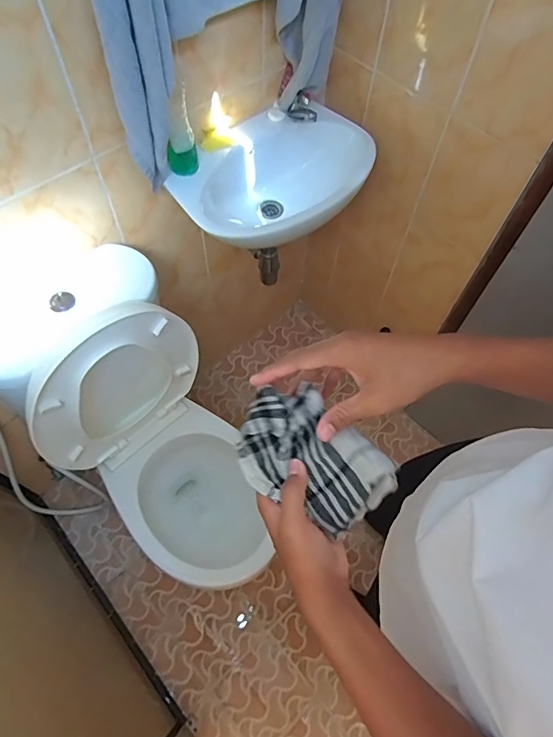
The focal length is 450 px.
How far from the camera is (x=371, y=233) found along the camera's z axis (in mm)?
1257

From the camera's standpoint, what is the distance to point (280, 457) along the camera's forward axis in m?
0.412

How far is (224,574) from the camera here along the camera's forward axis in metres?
0.978

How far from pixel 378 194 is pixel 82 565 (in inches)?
51.44

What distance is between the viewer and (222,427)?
3.695 ft

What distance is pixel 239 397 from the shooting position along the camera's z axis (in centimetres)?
159.1

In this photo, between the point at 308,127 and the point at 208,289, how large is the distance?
0.524 m

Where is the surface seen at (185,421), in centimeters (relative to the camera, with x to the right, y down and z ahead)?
(-22.5, 13.2, 111.7)

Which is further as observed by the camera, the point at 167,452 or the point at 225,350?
the point at 225,350

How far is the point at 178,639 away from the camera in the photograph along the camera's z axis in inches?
48.79

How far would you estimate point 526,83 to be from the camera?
76.9cm

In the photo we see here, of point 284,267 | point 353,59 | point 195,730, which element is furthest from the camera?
point 284,267

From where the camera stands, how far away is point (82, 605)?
1.205 m

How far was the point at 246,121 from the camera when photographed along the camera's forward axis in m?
0.967

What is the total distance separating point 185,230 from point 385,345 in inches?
31.05

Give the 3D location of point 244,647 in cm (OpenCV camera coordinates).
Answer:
(-9.0, 77.1, 123.8)

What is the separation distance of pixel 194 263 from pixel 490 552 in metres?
1.007

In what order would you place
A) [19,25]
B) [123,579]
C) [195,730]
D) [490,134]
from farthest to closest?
[123,579] > [195,730] > [490,134] > [19,25]

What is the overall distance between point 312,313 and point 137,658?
1257 millimetres

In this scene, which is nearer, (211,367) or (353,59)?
(353,59)

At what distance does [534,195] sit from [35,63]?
2.866 feet

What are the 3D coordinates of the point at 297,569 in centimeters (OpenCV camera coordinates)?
(1.8, 17.2, 38.4)

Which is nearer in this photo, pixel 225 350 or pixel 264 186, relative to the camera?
pixel 264 186
